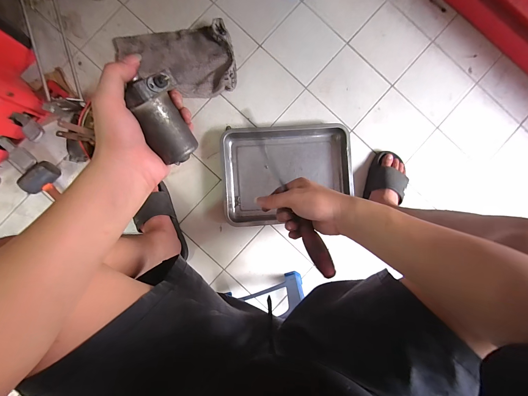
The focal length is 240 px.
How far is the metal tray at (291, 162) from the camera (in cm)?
74.4
